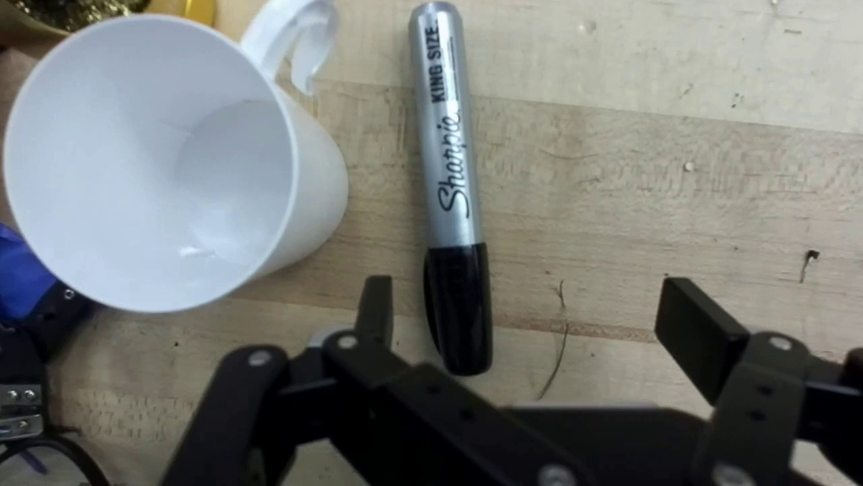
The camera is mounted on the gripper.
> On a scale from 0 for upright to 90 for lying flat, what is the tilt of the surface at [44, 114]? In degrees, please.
6
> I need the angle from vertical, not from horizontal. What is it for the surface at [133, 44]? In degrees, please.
4
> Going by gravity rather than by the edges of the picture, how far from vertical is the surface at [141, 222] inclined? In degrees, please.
2
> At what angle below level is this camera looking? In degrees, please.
86
